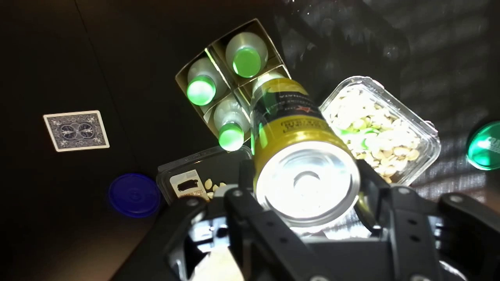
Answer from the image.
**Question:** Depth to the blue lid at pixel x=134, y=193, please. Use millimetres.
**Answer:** 509 mm

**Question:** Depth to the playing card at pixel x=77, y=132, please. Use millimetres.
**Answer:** 468 mm

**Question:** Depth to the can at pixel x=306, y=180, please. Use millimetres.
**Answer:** 155 mm

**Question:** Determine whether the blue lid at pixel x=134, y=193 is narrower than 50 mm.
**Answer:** No

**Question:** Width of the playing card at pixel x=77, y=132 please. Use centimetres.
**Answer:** 9.2 cm

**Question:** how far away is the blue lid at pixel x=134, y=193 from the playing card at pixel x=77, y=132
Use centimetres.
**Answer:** 13.9 cm

